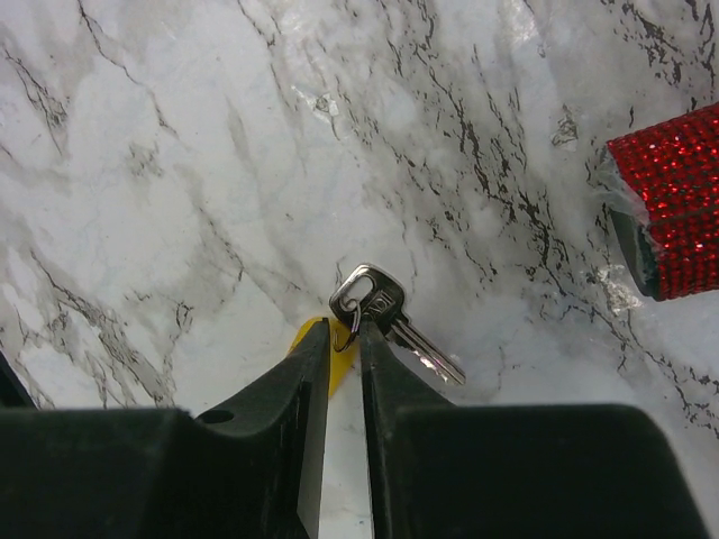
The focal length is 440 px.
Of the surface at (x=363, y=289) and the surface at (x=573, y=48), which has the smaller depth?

the surface at (x=573, y=48)

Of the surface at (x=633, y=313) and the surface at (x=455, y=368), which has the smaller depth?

the surface at (x=633, y=313)

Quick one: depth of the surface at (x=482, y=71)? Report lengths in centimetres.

approximately 11.9 centimeters

